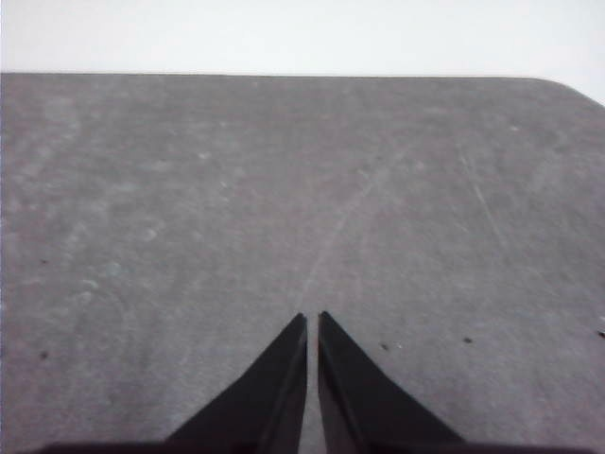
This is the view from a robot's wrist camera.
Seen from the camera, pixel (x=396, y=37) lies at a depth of 66 centimeters.
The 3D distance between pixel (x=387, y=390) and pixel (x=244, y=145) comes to 42 centimeters.
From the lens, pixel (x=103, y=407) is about 22 centimeters away.
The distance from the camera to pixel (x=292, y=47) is 66 centimeters.
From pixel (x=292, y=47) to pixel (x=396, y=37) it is 16 centimeters.
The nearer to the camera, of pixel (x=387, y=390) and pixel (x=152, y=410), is pixel (x=387, y=390).
